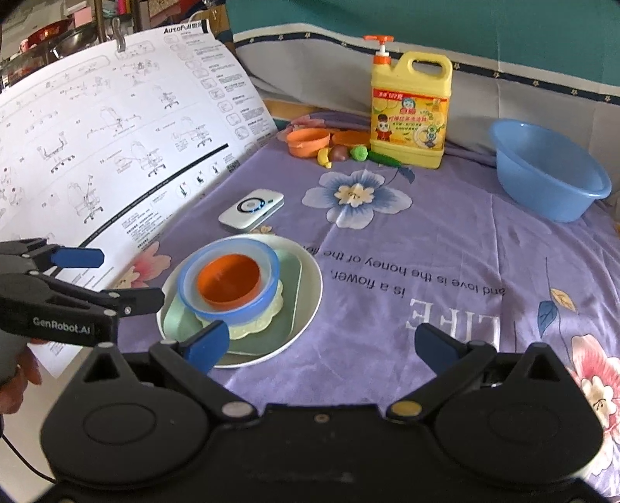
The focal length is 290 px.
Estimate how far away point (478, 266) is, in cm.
32.3
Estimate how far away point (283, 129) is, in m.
0.71
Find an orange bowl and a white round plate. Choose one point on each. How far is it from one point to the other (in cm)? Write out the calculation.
Orange bowl: at (229, 283), depth ≈ 28.0 cm
White round plate: at (306, 306), depth ≈ 27.3 cm
Offset in the image plane ≈ 8.2 cm
Depth offset = 28.0 − 27.3 = 0.7 cm
Total distance = √(offset in the image plane² + depth offset²) = √(8.2² + 0.7²) = 8.2 cm
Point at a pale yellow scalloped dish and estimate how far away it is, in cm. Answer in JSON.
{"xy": [267, 313], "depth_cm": 27.2}
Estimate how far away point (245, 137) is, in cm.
65.0
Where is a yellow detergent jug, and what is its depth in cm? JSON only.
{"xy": [409, 112], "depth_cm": 45.7}
